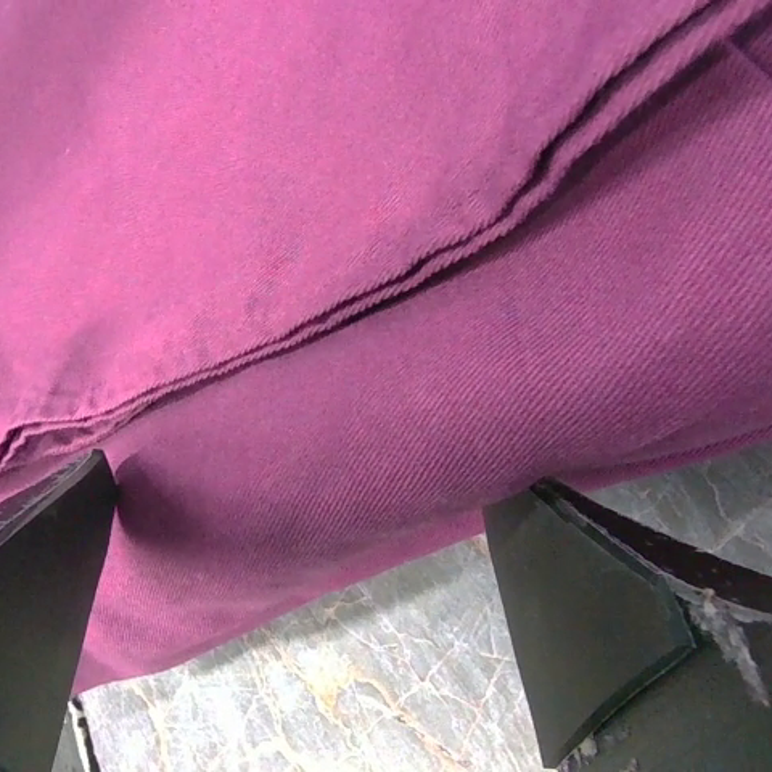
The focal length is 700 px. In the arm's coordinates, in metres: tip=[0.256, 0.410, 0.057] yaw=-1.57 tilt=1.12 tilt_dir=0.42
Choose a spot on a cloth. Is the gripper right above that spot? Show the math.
Cloth: at (373, 258)
Spot straight below the gripper: (294, 466)
Offset right in the image ≈ 0.036 m
Offset up in the image ≈ 0.035 m
Image right, in the arm's axes = (cos(yaw), sin(yaw)) = (cos(-1.57), sin(-1.57)) = (0.001, -1.000)
Image up, in the arm's axes = (-sin(yaw), cos(yaw)) = (1.000, 0.001)
Move = offset right × image right + offset up × image up = 0.036 × (0.001, -1.000) + 0.035 × (1.000, 0.001) = (0.035, -0.036) m
Goal = tip + move = (0.256, 0.410) + (0.035, -0.036) = (0.291, 0.374) m
Length of the move = √(0.035² + (-0.036)²) = 0.050 m
Lined up (within 0.02 m)? 0.050 ≥ 0.02, so no
